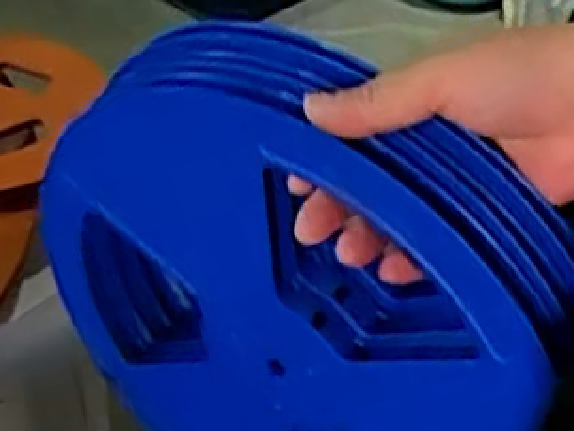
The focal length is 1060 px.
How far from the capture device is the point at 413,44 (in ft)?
7.626

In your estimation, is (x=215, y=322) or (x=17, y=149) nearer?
(x=215, y=322)

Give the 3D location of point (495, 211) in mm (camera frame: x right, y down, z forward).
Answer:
(81, -1, 428)

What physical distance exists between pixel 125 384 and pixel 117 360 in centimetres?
2.3

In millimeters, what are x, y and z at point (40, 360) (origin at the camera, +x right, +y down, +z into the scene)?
(-266, 156, 1118)

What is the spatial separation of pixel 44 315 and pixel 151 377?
49.4 cm

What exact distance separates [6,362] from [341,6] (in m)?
1.507

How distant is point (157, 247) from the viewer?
564 mm

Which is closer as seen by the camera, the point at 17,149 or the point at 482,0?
the point at 17,149

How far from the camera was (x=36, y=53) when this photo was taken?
3.852 feet

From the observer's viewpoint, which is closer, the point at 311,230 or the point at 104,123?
the point at 311,230

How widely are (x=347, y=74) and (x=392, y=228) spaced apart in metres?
0.065

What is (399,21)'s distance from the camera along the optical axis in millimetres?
2327

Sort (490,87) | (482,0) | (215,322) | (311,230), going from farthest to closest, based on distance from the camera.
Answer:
(482,0) > (215,322) > (311,230) > (490,87)

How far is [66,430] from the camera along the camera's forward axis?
48.18 inches

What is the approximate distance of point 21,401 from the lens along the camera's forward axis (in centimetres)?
114.1

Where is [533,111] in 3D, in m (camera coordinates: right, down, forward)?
(0.090, -0.038, 0.406)

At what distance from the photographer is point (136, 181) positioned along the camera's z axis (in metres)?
0.536

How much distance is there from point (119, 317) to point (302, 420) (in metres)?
0.137

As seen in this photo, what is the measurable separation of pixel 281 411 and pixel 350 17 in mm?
1903

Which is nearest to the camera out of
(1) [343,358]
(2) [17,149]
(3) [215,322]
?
(1) [343,358]

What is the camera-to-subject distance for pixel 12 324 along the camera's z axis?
3.568 feet

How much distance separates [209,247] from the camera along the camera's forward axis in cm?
54.1
